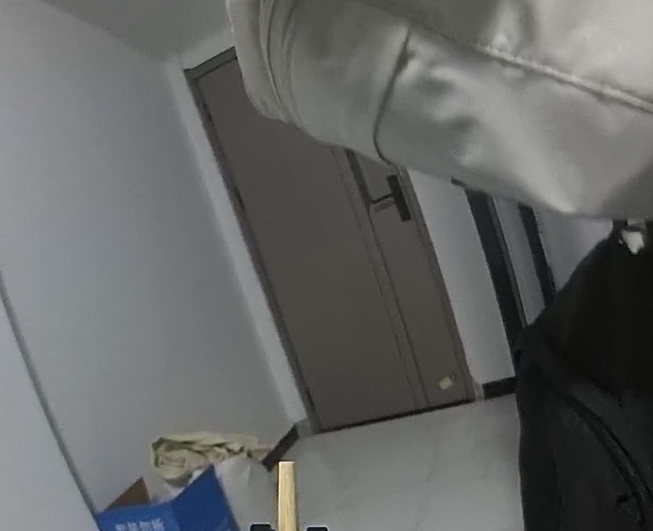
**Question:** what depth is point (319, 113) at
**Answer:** Close to 0.249 meters.

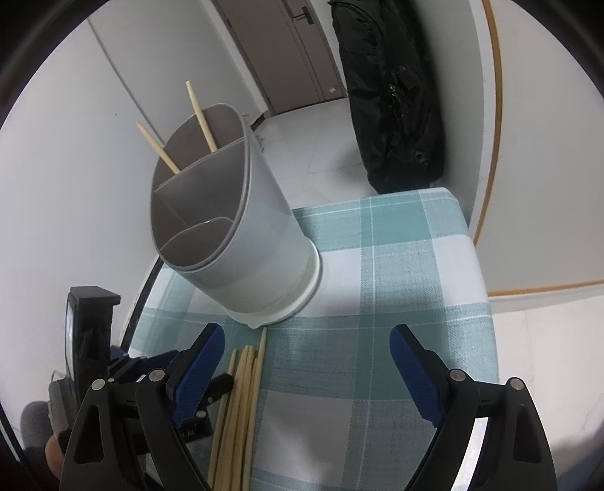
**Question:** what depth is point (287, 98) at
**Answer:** Close to 2.023 meters.

